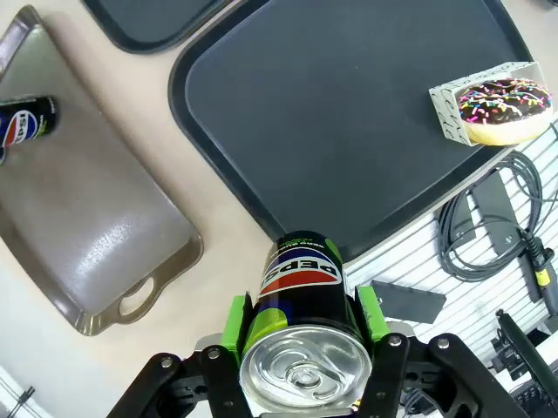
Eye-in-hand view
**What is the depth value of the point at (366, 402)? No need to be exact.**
7 centimetres

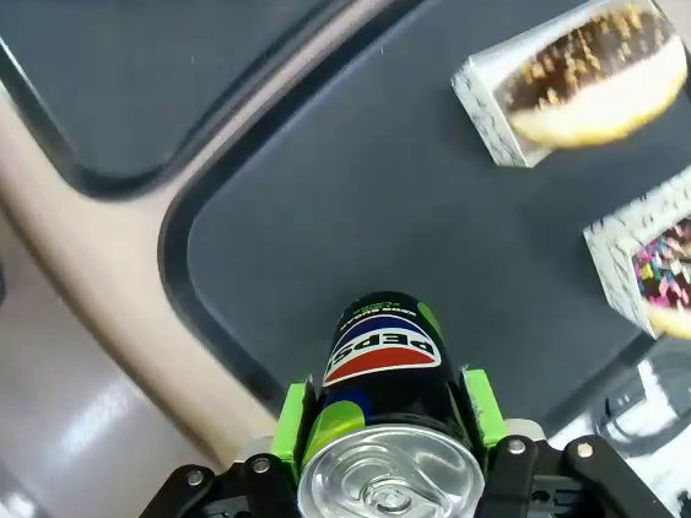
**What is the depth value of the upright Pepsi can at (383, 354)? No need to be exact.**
13 centimetres

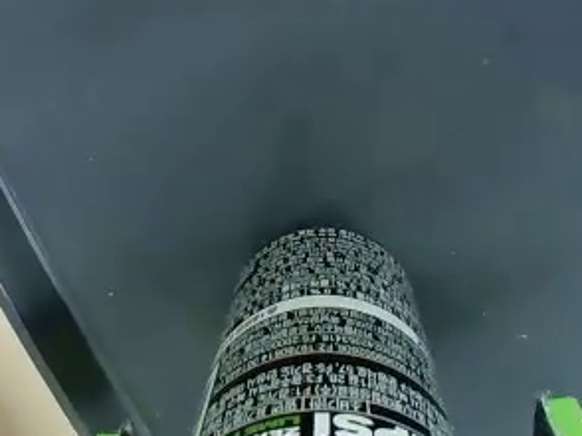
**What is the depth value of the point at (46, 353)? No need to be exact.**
21 centimetres

